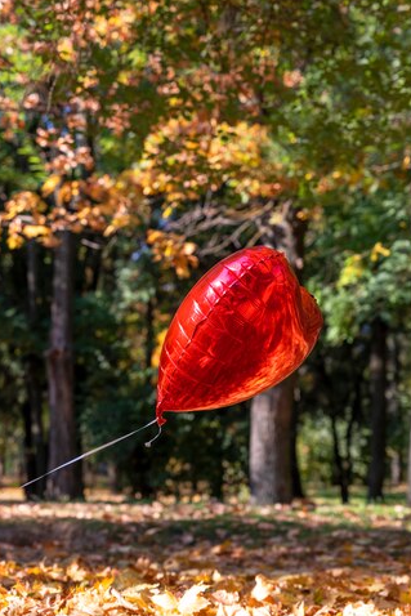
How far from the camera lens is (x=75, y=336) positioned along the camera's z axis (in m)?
17.1

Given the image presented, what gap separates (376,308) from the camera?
1452 cm

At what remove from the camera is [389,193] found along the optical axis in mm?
13443

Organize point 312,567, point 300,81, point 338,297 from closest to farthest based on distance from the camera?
point 312,567 < point 300,81 < point 338,297

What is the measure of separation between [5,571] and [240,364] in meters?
2.59

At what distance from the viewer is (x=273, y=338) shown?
3.08 meters

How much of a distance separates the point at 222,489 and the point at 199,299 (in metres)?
15.2

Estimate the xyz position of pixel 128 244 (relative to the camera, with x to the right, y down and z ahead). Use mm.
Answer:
(-1769, -1458, 18071)

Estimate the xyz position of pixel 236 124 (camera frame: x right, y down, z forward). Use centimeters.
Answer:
(28, -166, 716)

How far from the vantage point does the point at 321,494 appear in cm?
2584

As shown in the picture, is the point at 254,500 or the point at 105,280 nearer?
the point at 254,500

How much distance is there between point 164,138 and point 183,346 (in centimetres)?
471

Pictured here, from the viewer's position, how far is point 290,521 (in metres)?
8.88

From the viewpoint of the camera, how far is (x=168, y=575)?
4.79 metres

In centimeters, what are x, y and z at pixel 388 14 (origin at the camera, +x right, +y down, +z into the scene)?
(156, -249, 673)

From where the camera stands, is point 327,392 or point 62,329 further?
point 327,392

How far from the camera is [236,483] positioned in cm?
1822

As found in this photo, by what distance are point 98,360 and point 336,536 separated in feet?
34.8

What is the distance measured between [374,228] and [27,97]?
7718 mm

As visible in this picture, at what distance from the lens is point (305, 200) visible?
915 cm

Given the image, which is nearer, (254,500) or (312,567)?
(312,567)

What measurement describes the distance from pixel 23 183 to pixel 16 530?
10080mm

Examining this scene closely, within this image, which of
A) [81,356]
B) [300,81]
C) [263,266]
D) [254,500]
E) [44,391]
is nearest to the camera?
[263,266]
